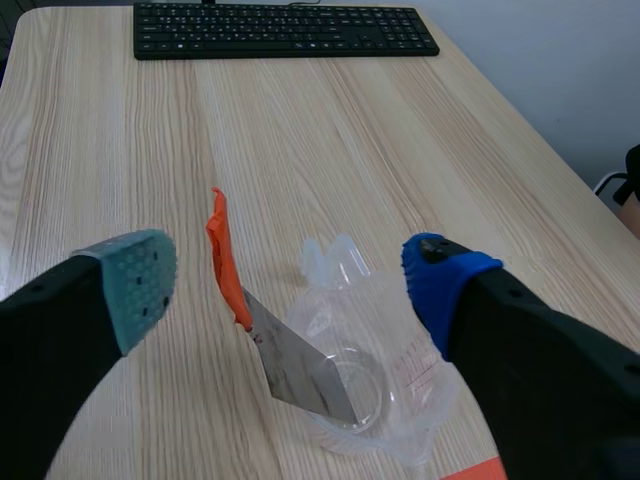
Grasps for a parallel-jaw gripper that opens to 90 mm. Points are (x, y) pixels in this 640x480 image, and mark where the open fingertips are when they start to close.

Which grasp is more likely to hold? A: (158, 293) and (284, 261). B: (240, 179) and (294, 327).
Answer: A

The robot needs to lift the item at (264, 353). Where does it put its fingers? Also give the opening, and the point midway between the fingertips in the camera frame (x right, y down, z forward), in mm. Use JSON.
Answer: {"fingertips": [[172, 299], [309, 295]], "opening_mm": 54, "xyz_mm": [-33, 24, 156]}

